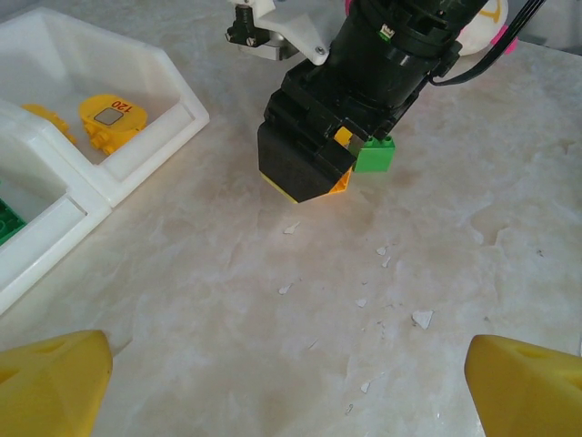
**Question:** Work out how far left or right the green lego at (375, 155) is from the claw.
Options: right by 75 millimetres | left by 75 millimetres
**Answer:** right by 75 millimetres

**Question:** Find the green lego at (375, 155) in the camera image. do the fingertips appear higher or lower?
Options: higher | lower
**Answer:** lower

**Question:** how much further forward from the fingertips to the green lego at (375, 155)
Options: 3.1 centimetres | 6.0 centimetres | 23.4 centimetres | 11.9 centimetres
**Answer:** 23.4 centimetres

